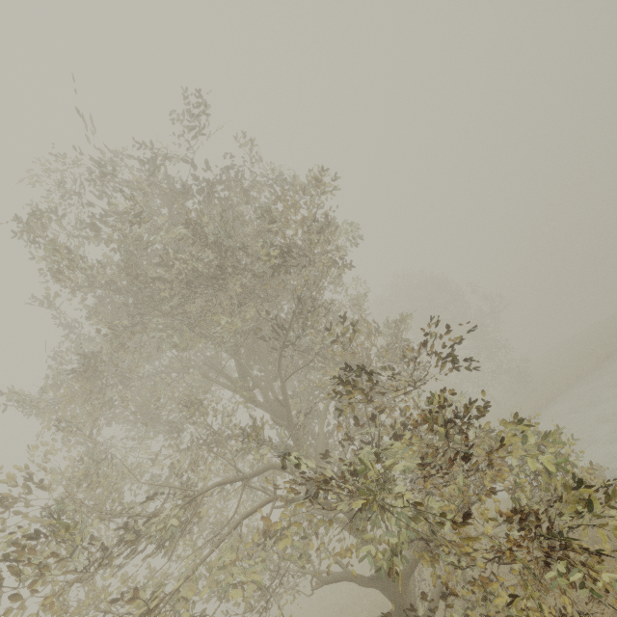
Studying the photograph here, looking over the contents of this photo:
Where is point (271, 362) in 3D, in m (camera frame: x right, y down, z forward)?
(-1.20, 1.75, 9.94)

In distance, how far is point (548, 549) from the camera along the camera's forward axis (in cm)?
323

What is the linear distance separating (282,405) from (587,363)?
2953 cm

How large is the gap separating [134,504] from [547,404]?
1132 inches

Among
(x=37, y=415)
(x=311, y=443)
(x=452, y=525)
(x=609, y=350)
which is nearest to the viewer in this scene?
(x=452, y=525)

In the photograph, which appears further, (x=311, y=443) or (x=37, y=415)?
(x=311, y=443)

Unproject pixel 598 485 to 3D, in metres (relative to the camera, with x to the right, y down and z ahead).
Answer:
(3.64, 2.22, 3.87)

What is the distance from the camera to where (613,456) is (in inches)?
507

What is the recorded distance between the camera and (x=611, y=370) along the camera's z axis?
21.5 m

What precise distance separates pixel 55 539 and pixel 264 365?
5.66m

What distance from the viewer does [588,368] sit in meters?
24.6

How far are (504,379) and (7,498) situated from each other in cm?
3304

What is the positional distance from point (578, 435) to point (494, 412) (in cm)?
1709

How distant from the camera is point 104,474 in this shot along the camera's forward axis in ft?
20.1

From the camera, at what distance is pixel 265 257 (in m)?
5.75

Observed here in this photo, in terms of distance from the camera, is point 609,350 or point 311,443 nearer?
point 311,443

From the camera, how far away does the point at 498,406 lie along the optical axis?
3148 centimetres

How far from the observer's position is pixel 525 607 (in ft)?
11.6

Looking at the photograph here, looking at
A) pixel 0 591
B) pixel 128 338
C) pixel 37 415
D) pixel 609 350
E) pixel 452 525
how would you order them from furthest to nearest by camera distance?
pixel 609 350, pixel 37 415, pixel 128 338, pixel 0 591, pixel 452 525

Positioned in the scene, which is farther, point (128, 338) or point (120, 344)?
point (120, 344)

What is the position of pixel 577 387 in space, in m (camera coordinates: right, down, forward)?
(20.20, 5.89, 23.12)

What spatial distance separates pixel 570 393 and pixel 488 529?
86.7 feet
